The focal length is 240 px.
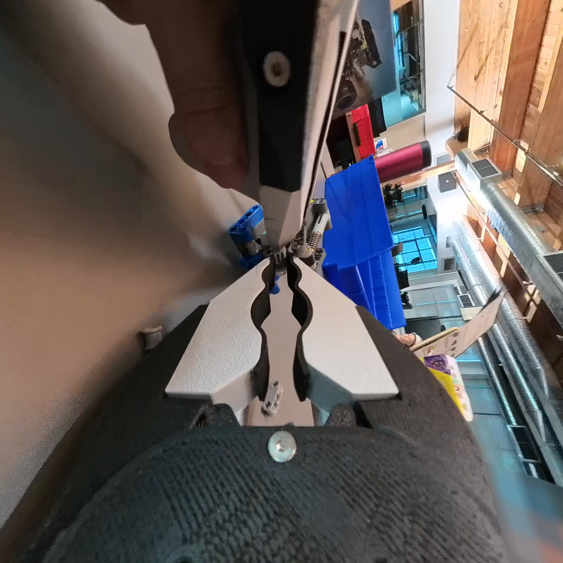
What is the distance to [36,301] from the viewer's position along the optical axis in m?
0.067

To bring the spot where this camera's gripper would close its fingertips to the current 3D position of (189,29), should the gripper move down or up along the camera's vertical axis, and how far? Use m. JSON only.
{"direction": "up", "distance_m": 0.045}

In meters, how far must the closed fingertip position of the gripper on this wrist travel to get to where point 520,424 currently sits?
7.190

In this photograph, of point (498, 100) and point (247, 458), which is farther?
point (498, 100)

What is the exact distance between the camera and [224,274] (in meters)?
0.145

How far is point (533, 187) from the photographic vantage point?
381.9cm

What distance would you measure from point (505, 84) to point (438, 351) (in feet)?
17.438

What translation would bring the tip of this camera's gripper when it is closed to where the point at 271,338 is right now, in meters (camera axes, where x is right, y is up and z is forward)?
(-0.008, -0.059, 0.031)

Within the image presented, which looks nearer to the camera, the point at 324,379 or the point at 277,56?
the point at 277,56

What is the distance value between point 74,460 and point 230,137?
0.356 ft

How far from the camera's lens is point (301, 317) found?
10.5 centimetres

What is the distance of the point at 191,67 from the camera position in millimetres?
62

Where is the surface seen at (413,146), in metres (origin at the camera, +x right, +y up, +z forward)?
(0.293, 0.300, 0.526)

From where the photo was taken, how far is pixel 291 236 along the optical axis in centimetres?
13.1

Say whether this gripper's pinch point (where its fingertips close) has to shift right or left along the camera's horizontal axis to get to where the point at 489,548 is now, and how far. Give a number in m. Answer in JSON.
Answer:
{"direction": "right", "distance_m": 0.033}

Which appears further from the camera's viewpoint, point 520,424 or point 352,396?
point 520,424

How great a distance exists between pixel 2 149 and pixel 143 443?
3.48 inches

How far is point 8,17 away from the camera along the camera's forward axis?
73 mm

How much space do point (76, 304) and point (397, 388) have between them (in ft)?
0.329

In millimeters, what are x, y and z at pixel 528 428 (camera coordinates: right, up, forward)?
(4781, -2843, 4566)

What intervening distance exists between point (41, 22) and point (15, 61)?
0.022 metres

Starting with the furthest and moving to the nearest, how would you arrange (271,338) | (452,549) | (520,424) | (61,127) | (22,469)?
1. (520,424)
2. (271,338)
3. (61,127)
4. (22,469)
5. (452,549)

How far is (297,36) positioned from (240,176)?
5.6 cm

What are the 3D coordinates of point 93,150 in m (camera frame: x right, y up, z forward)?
(-0.071, 0.049, 0.089)

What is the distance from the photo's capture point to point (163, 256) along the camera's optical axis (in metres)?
0.108

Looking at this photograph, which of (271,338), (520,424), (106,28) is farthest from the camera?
(520,424)

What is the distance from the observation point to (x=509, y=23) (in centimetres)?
363.8
